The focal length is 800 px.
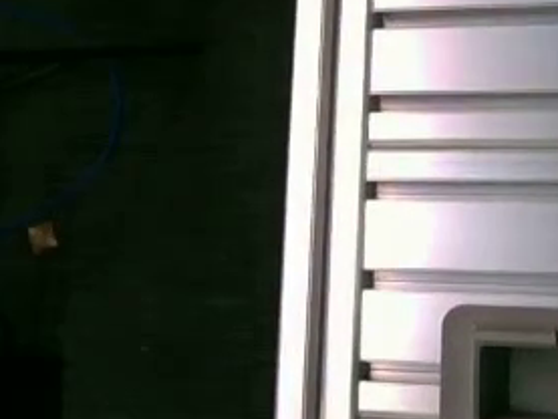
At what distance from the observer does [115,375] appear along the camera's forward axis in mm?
1307

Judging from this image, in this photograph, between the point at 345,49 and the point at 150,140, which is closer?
the point at 345,49

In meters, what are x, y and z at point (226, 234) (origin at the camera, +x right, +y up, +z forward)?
(-0.078, -0.038, 1.268)

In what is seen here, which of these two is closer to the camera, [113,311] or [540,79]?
[540,79]

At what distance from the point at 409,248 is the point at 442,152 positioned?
0.04m

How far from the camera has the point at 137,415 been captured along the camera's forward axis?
129.7cm

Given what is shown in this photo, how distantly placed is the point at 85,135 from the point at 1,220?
0.19 meters

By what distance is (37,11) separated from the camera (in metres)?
1.37

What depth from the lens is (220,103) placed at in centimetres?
128.2

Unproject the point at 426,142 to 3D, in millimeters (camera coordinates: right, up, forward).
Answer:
(64, 29, 342)

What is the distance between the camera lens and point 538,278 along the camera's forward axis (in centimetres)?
32.8

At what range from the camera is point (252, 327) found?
4.097 feet

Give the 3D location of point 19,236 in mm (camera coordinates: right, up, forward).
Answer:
(-409, -42, 1348)

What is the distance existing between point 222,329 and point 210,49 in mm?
440

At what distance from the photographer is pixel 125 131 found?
1.32 meters

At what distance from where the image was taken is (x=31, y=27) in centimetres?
136.9

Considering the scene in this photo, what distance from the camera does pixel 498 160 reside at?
0.33 m

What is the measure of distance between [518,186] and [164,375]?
3.378ft

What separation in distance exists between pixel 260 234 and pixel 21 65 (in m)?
0.48

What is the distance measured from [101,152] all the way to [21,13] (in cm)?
27.6
